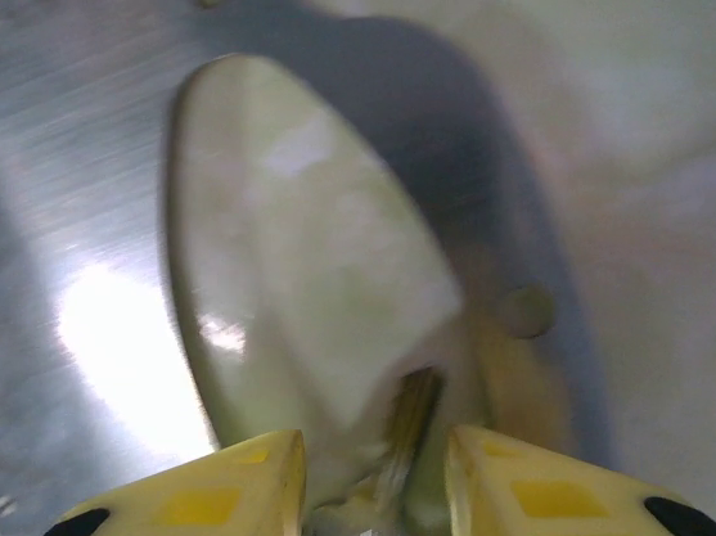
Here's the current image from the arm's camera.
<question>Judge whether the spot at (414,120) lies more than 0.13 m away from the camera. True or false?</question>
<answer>False</answer>
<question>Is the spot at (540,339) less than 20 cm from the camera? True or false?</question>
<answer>True</answer>
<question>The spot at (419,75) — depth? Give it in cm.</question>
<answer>8.4 cm</answer>
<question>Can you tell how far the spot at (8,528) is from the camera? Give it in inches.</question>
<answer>4.3 in</answer>
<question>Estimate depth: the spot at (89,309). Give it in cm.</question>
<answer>9.8 cm</answer>
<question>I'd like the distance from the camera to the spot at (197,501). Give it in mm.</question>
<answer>73 mm</answer>
